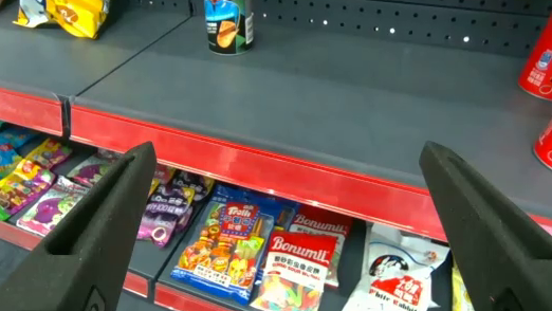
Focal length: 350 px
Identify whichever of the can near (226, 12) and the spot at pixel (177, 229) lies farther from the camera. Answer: the spot at pixel (177, 229)
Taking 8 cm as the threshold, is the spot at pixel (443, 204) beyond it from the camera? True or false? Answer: true
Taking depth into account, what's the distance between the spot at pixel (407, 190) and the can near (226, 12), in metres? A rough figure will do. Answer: approximately 0.30 m
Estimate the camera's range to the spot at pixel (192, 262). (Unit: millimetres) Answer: approximately 657 mm
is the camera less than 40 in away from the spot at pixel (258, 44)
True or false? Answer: true
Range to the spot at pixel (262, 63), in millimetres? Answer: approximately 456 mm
